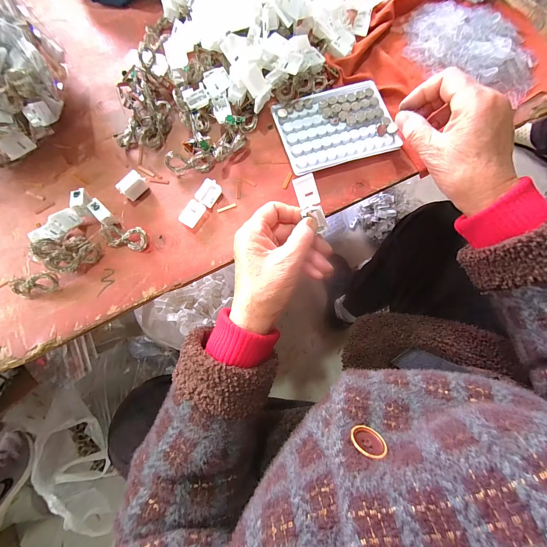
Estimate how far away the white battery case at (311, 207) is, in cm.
23.9
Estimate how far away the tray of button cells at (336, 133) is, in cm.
29.8
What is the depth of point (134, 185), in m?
0.271
